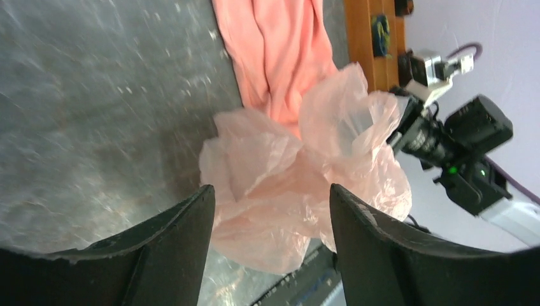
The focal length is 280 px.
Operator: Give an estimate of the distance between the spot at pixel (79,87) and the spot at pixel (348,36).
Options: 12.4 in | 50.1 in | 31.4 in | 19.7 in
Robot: 19.7 in
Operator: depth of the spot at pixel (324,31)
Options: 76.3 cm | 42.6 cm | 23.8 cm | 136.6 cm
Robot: 42.6 cm
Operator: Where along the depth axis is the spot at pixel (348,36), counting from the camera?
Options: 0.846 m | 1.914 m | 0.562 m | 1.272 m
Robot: 0.562 m
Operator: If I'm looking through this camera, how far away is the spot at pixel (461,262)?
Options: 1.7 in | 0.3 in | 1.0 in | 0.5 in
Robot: 1.7 in
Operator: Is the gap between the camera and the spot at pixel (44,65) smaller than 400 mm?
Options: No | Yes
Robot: Yes
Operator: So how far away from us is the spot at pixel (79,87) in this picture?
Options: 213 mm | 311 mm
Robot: 213 mm
